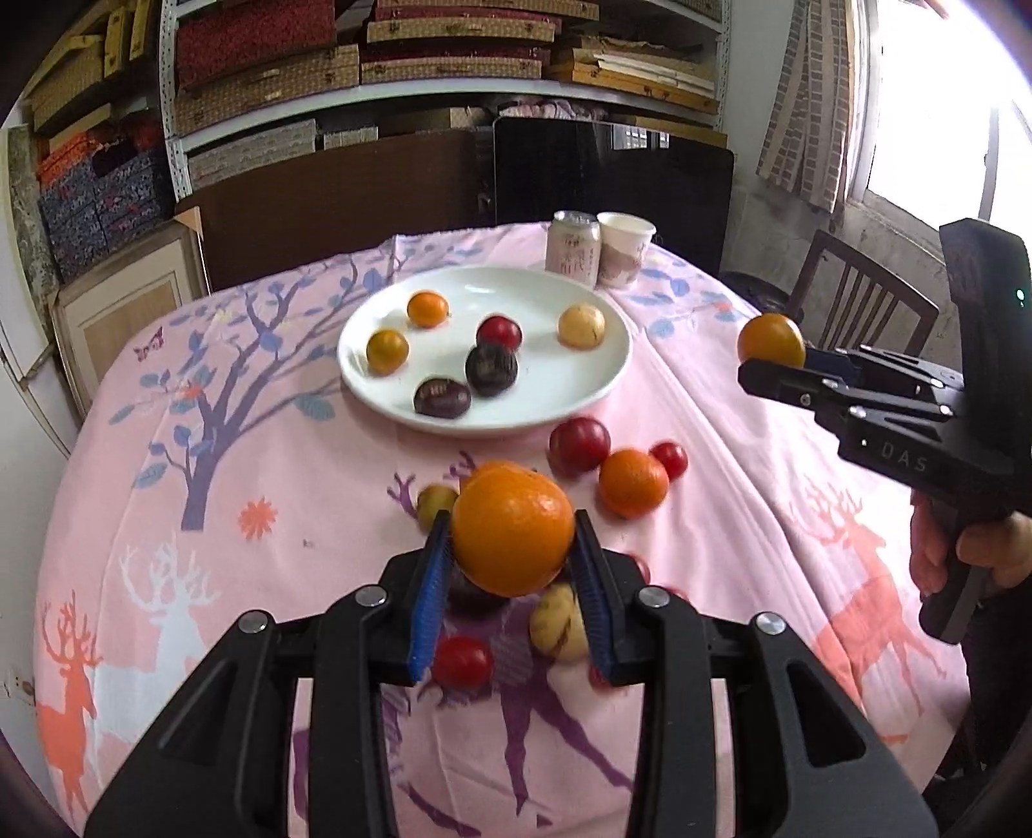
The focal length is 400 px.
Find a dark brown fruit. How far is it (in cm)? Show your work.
Location: (438, 397)
Endpoints: (416, 392), (470, 403)
Size in the image = √((470 - 416)² + (403 - 392)²) = 55 px
Actual size ≈ 4.0 cm
Depth = focal length × actual size / size in the image = 400 × 4.0 / 55 = 29.1 cm
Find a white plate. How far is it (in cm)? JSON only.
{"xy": [556, 382], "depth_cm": 32.7}
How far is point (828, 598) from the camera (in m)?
0.19
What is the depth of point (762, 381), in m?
0.16
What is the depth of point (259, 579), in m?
0.20
